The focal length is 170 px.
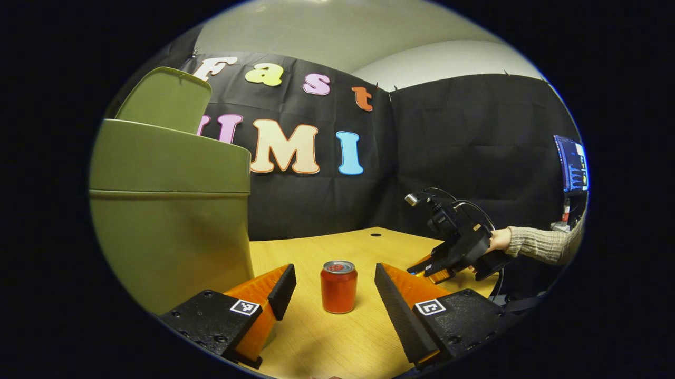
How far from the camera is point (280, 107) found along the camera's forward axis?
0.730 metres

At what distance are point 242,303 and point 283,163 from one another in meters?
0.735

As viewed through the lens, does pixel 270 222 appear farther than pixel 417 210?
No

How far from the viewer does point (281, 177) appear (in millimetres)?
731

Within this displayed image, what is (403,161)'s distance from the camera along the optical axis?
3.444 ft

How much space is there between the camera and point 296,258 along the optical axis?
49.1 cm

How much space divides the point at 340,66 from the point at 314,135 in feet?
6.388

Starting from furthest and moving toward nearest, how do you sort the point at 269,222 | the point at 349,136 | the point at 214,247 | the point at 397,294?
the point at 349,136 → the point at 269,222 → the point at 214,247 → the point at 397,294

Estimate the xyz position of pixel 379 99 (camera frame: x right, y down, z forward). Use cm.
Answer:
(34.9, -84.9, 113.7)

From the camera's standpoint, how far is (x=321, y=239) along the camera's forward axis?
2.429ft

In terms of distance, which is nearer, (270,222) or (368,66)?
(270,222)

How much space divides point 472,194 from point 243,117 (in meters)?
1.253

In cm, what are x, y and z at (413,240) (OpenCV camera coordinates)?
(35.5, 25.9, 68.8)

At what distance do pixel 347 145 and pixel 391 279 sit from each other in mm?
907

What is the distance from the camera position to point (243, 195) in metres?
0.130

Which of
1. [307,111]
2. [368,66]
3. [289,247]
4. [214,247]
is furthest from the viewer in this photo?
[368,66]

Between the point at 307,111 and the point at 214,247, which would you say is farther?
the point at 307,111

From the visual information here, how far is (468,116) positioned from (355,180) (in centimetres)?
85.1

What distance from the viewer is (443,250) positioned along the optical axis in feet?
0.914

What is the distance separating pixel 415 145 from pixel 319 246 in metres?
0.904

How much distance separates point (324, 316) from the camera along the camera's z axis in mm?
227

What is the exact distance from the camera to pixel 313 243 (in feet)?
2.199

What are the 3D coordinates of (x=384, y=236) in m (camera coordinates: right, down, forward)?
(0.237, 0.257, 0.781)
